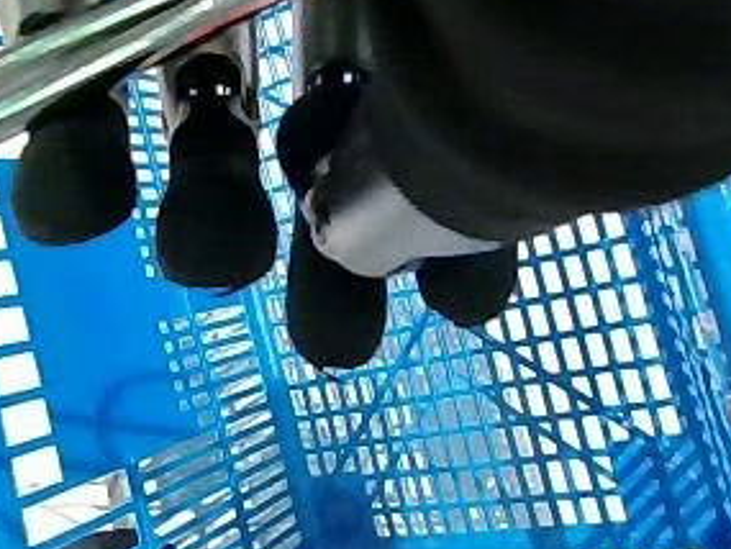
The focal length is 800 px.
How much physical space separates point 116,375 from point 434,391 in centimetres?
18.2

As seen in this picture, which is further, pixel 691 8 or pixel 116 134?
pixel 116 134

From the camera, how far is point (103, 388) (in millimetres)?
327

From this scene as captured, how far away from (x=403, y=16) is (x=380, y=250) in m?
0.05

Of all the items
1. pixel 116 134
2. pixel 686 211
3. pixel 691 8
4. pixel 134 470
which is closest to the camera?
pixel 691 8

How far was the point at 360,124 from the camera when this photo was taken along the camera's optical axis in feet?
0.32

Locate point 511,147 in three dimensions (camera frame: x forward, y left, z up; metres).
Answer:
(0.074, -0.012, 0.011)

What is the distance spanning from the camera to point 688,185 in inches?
3.02

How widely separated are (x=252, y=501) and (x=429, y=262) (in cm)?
31.2

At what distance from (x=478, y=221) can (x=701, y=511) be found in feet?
1.15

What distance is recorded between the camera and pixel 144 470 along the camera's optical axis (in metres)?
0.34

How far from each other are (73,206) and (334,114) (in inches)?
1.92

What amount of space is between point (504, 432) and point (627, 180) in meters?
0.38

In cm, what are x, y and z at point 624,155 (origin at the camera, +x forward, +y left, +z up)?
(7.2, -2.1, 1.0)

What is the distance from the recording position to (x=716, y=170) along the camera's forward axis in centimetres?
7.4

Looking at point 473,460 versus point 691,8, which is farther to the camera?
point 473,460

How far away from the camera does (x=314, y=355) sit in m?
0.14

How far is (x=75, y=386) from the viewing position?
0.31 m

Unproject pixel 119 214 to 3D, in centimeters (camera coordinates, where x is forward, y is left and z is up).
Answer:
(12.0, 3.8, 0.9)

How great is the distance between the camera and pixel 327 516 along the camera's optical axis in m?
0.45

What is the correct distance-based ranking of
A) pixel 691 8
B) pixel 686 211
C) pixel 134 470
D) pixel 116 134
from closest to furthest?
pixel 691 8 < pixel 116 134 < pixel 686 211 < pixel 134 470

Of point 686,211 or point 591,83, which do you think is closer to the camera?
point 591,83

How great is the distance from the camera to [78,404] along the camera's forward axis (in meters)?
0.31
